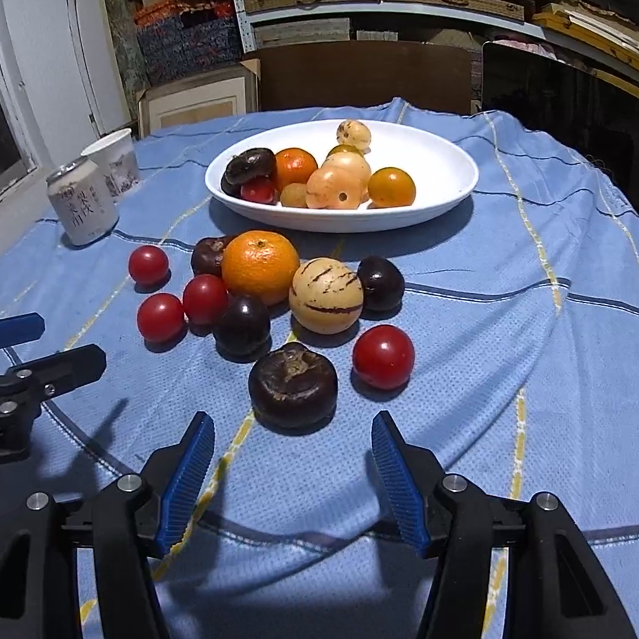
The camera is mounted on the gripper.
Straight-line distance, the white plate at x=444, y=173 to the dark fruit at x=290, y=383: 0.269 m.
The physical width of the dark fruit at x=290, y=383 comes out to 0.039 m.
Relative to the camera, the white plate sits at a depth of 0.277 m.
